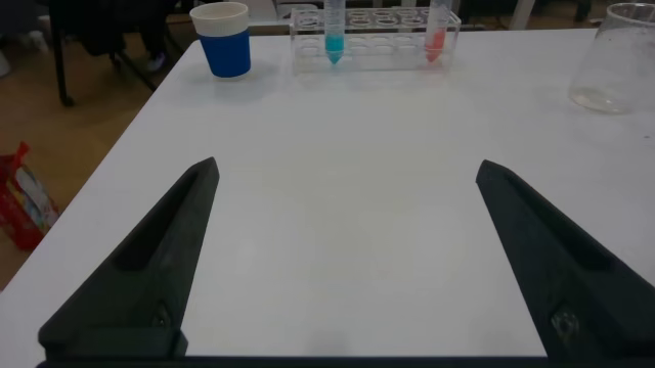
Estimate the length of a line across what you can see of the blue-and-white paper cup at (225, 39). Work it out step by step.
Physical size ≈ 6.3 cm
Opposite edges: (201, 41), (248, 39)
Apparent size = √((248 − 201)² + (41 − 39)²) = 47 px
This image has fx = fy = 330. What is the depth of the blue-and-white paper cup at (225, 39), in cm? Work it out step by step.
Distance from the camera = focal length × physical size ÷ apparent size = 330 × 6.3 ÷ 47 = 44.2 cm
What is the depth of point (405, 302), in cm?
23.5
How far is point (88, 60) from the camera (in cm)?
232.8
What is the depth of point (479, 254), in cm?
26.2
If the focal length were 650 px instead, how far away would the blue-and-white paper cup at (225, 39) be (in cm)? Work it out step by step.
Distance from the camera = focal length × physical size ÷ apparent size = 650 × 6.3 ÷ 47 = 87.1 cm
